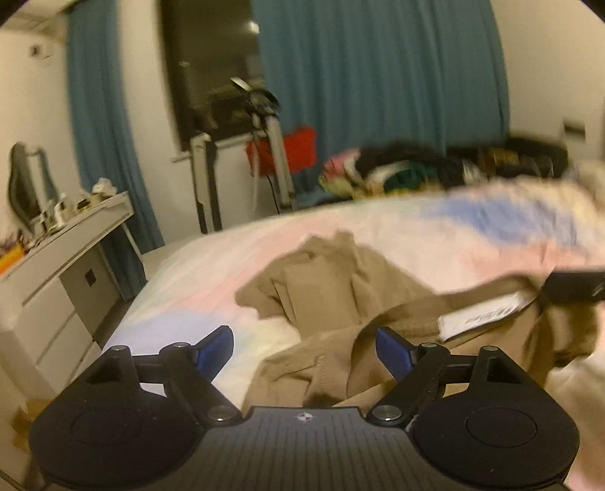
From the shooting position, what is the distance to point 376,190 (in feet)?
4.41

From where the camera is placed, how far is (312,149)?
1.32 meters

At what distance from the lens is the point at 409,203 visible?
2.252ft

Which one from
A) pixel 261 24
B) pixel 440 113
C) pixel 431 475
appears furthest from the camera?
pixel 440 113

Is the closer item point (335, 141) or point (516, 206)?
point (516, 206)

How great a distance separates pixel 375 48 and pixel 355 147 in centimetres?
70.0

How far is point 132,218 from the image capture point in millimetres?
1844

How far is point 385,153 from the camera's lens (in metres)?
1.30

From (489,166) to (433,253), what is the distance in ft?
3.99

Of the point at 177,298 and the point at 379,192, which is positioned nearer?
the point at 177,298

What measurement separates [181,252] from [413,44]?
1870 millimetres

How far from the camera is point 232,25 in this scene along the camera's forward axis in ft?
4.79

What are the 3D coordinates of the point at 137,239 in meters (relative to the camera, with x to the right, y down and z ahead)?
(-1.319, -0.157, 1.914)

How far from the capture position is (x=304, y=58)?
139.5 cm

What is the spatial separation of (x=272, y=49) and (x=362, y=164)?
2.988 feet

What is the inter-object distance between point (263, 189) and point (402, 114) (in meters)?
1.04

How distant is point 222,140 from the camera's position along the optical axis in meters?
1.76

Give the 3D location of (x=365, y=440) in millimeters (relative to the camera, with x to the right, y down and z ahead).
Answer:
(13, 39, 51)

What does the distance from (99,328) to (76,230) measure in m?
0.90

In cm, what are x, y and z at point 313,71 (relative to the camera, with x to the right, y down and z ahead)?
(3.4, -114.6, 145.6)

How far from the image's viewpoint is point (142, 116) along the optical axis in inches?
64.35

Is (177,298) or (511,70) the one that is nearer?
(177,298)

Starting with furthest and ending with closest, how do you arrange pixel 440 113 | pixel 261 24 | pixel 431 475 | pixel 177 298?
1. pixel 440 113
2. pixel 261 24
3. pixel 177 298
4. pixel 431 475
